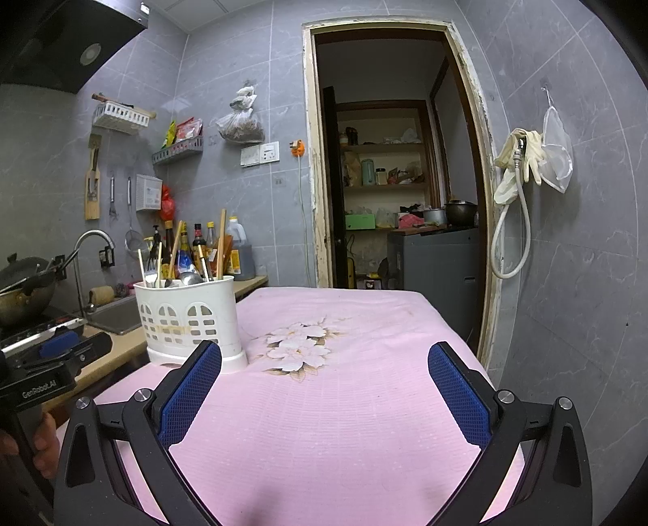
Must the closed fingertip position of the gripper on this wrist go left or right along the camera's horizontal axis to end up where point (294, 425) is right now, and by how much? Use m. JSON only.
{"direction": "left", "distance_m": 0.027}

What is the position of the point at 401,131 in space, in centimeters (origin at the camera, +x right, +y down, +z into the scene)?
(73.4, -128.3, 195.6)

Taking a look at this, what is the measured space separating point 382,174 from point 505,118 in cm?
142.8

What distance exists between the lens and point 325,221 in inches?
37.46

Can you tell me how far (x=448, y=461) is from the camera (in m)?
0.136

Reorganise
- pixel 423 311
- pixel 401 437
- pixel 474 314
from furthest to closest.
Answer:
pixel 474 314 → pixel 423 311 → pixel 401 437

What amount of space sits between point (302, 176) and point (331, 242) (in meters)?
0.292

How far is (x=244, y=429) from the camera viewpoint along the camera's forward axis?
0.194m

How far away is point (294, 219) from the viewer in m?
0.946

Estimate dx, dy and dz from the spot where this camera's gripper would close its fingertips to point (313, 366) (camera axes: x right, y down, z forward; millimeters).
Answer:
(-12, 93, 190)

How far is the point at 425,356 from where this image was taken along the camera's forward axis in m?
0.303

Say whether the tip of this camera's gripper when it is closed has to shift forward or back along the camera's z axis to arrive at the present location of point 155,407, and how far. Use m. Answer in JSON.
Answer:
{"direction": "back", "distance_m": 0.071}

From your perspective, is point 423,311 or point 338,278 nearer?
point 423,311

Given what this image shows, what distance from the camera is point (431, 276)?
4.025ft

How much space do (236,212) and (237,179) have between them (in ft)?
0.467

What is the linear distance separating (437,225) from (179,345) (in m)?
1.328

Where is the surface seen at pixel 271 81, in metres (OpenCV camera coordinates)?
(-0.218, -0.835, 0.849)

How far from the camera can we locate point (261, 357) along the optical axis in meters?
0.345

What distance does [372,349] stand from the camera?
350mm

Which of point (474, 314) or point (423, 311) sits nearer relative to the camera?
point (423, 311)

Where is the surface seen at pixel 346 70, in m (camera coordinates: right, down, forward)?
(0.212, -1.727, 1.627)

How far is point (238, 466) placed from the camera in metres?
0.148

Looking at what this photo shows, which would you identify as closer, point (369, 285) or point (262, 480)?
point (262, 480)

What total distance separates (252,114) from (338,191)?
0.985 meters

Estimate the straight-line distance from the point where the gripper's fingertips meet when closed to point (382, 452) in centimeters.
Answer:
13.0

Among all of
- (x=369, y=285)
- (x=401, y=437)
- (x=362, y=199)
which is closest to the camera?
(x=401, y=437)

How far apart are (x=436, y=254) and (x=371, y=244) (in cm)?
99.7
